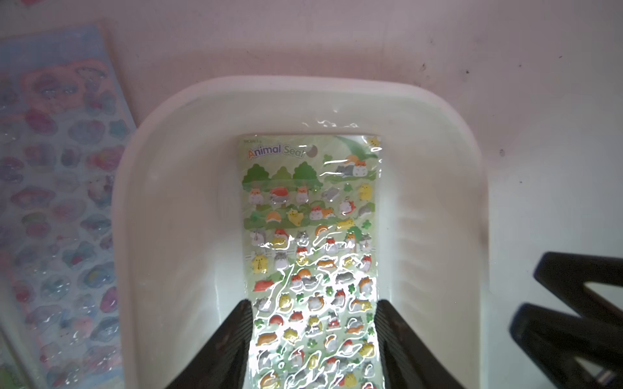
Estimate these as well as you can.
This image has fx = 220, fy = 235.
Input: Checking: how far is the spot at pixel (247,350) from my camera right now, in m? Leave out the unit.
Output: 0.091
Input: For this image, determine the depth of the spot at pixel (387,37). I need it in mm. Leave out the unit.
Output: 162
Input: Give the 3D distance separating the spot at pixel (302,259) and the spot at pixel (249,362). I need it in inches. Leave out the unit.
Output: 3.1
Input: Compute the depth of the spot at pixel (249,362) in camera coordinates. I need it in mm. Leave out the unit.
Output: 156
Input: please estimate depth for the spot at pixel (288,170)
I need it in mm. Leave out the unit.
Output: 152
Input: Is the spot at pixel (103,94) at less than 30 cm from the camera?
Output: yes
